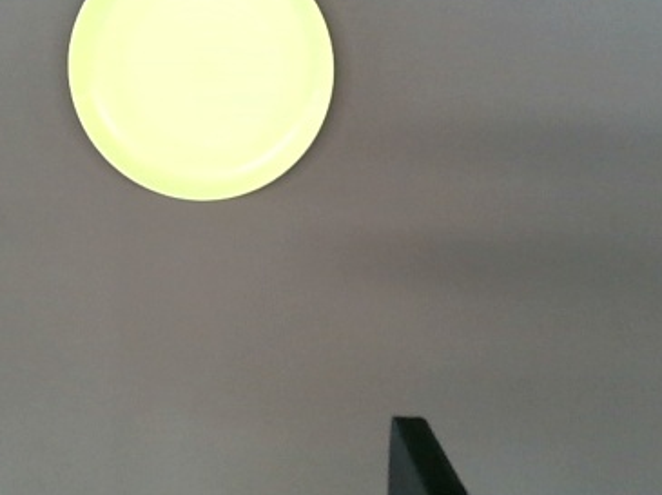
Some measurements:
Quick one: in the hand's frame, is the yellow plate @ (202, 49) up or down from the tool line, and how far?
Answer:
up: 11.2 centimeters
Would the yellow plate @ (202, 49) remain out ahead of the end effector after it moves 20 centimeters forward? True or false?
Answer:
true
